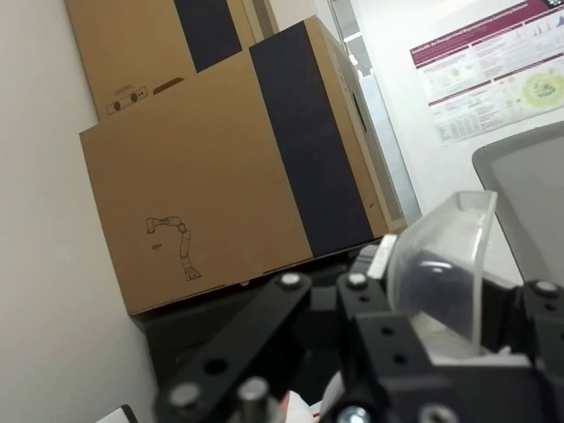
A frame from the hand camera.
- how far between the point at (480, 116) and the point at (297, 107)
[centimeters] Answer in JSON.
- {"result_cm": 275.7}
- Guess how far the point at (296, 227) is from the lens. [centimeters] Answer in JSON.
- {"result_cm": 104.3}
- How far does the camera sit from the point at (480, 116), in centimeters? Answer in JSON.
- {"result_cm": 327.7}
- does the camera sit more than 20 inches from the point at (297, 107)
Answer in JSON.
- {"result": true}
